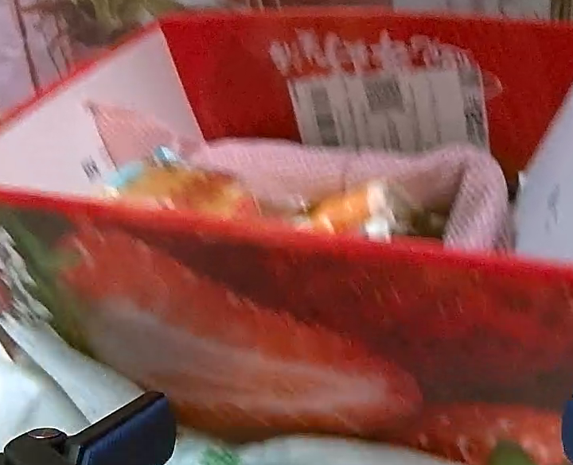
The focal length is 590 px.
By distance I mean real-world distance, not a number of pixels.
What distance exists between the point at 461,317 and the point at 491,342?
0.012 meters

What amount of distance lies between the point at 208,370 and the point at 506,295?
0.404 feet

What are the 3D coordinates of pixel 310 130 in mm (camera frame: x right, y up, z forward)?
(16, 71, 411)

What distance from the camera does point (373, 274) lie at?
6.40 inches

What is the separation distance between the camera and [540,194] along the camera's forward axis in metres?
0.295

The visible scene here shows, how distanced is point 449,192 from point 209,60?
0.669 feet

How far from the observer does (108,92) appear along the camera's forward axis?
0.370m

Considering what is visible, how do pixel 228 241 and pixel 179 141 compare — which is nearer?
pixel 228 241

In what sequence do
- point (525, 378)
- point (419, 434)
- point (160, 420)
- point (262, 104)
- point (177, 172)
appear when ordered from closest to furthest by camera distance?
1. point (160, 420)
2. point (525, 378)
3. point (419, 434)
4. point (177, 172)
5. point (262, 104)

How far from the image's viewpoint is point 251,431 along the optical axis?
240 millimetres

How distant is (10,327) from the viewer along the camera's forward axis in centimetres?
27.8

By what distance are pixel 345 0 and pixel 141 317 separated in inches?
15.83

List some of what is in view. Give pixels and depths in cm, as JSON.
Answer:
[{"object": "box", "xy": [318, 306], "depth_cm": 17.9}]

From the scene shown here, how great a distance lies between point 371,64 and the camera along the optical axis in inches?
14.35

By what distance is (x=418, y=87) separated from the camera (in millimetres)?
359

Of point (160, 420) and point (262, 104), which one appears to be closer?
point (160, 420)

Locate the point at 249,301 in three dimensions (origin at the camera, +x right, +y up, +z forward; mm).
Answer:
(-12, -22, 191)

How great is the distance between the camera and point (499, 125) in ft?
1.147
